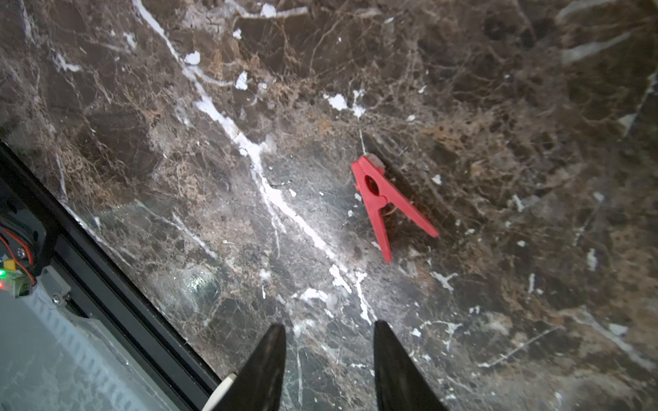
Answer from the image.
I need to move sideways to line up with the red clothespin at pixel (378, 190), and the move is 2.6 cm right.
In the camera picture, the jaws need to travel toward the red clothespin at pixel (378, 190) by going up.
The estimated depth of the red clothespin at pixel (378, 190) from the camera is 12.4 cm.
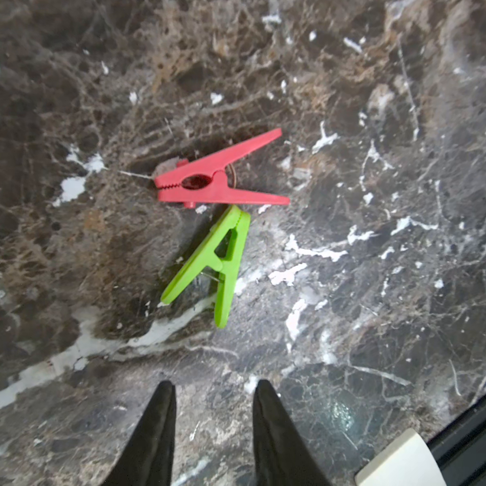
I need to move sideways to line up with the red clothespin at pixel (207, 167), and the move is 0.2 cm left.
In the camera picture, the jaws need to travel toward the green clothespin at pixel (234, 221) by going up.
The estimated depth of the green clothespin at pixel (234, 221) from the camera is 11.3 cm.
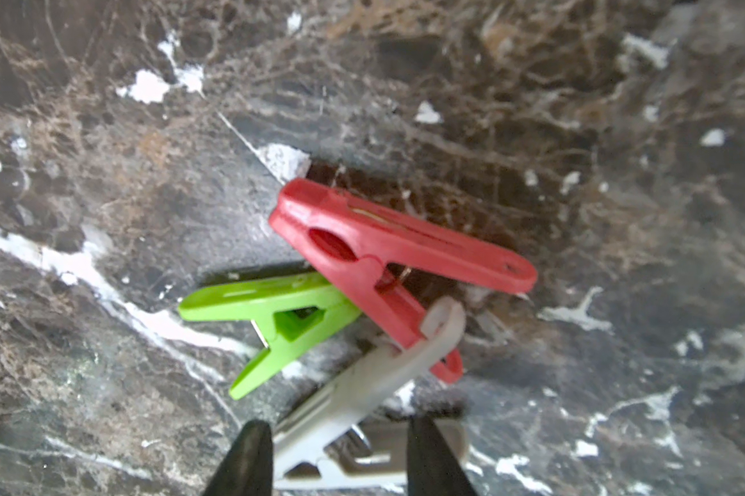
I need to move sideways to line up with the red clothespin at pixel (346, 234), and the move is 0.1 cm right.
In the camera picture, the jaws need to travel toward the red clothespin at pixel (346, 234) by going up.
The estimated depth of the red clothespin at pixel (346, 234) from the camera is 9.0 cm.
